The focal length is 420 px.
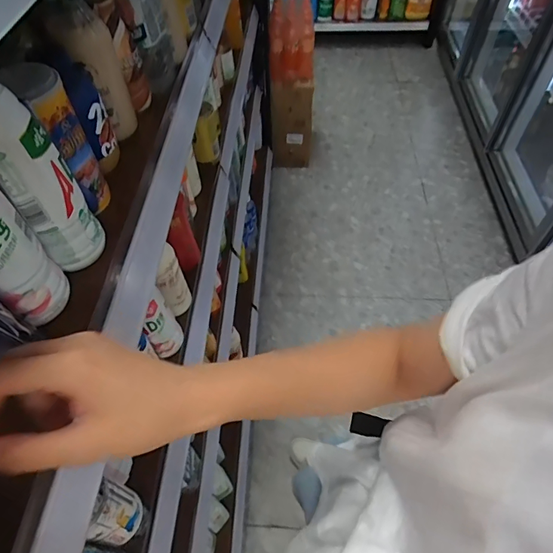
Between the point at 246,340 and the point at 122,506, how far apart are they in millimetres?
933

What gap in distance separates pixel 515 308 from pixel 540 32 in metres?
1.715

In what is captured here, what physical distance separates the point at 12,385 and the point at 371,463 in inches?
13.48

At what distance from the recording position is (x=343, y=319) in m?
1.712

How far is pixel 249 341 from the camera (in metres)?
1.422

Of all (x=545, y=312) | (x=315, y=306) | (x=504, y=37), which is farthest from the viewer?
(x=504, y=37)

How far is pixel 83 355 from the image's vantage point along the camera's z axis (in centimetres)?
23.2

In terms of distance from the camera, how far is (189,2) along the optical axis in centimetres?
66.7

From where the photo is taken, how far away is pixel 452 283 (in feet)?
5.839

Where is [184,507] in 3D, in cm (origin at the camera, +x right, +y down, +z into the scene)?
(-17.3, 43.7, 79.2)

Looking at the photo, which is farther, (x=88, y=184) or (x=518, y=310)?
(x=88, y=184)

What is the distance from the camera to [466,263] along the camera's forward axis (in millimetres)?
1888

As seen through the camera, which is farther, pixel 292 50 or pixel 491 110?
pixel 491 110

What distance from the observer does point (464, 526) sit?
235mm

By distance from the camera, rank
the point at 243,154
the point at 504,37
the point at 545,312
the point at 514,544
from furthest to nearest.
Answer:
1. the point at 504,37
2. the point at 243,154
3. the point at 545,312
4. the point at 514,544

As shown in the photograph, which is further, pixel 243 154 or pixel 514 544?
pixel 243 154

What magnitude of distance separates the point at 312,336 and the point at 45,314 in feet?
4.539

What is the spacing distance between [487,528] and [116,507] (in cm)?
37.2

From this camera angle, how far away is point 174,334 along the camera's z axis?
66.9cm

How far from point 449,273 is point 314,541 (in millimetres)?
1576

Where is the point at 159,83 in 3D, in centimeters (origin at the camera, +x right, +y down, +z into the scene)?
(-17.5, -28.7, 62.1)

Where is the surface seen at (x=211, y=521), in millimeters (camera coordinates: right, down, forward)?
(-157, 585, 1003)

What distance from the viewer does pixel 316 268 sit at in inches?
73.25
